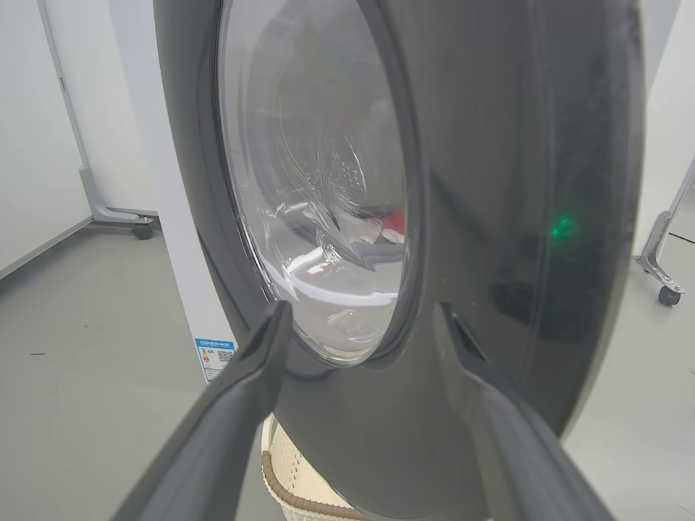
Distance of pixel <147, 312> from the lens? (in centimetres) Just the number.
91.0
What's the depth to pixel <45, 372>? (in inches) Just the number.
28.7
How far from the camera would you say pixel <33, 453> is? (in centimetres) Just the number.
56.7
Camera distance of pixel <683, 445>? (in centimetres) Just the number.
58.2
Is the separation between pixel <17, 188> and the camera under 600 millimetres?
no
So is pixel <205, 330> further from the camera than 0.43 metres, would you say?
yes
